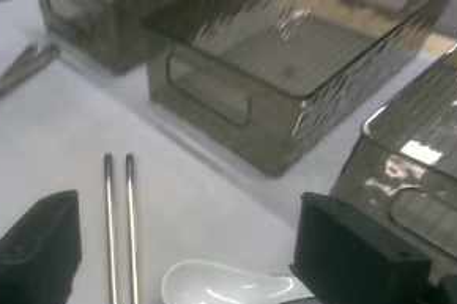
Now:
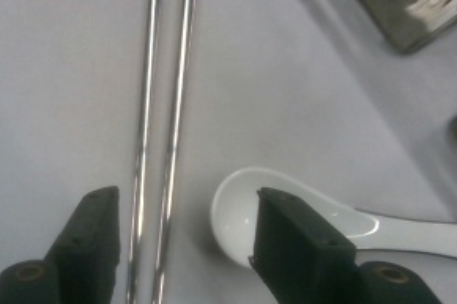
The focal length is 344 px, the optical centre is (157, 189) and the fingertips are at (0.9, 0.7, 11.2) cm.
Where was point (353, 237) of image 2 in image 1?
[273, 295]
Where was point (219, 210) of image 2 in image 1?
[169, 293]
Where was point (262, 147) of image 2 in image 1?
[196, 251]
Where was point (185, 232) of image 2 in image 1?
out of view
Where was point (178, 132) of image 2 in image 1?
[135, 253]
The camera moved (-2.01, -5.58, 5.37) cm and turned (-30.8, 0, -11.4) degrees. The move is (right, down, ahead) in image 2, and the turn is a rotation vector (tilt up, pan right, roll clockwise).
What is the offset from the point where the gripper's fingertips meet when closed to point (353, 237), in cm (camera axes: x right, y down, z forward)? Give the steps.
Match in image 1: (273, 295)
Lens distortion: small
With the camera's turn undone = (273, 295) rotated by (30.8, 0, 11.4) degrees = (265, 127)
Shift in y = 127 − 237 = -110 px
Pixels from centre = 127 − 189 = -62 px
Depth = (focal length × move down − pixels from centre × move ahead) / shift = (344 × (-5.58) − (-62) × 5.37) / (-110) = (-1919.52 − (-332.94)) / (-110) = -1586.58 / (-110) = 14.4 cm
Right of the camera = (x − centre x) × depth / focal length = (353 − 157) × 14.4 / 344 = 8.2 cm
Down from the camera = (y − centre y) × depth / focal length = (237 − 189) × 14.4 / 344 = 2.0 cm
Offset = (right, down, depth) − fingertips = (8.2, 2.0, 14.4) − (0.9, 0.7, 11.2) = (7.3, 1.3, 3.2) cm
Between the fingers? no
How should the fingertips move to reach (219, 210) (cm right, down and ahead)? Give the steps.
Match in image 1: (169, 293)
Lens distortion: small
With the camera's turn undone = (169, 293) rotated by (30.8, 0, 11.4) degrees = (167, 105)
Shift in y = 105 − 210 = -105 px
Pixels from centre = 105 − 189 = -84 px
Depth = (focal length × move down − pixels from centre × move ahead) / shift = (344 × (-5.58) − (-84) × 5.37) / (-105) = (-1919.52 − (-451.08)) / (-105) = -1468.44 / (-105) = 14.0 cm
Right of the camera = (x − centre x) × depth / focal length = (219 − 157) × 14.0 / 344 = 2.5 cm
Down from the camera = (y − centre y) × depth / focal length = (210 − 189) × 14.0 / 344 = 0.9 cm
Offset = (right, down, depth) − fingertips = (2.5, 0.9, 14.0) − (0.9, 0.7, 11.2) = (1.6, 0.2, 2.8) cm
Between the fingers? no
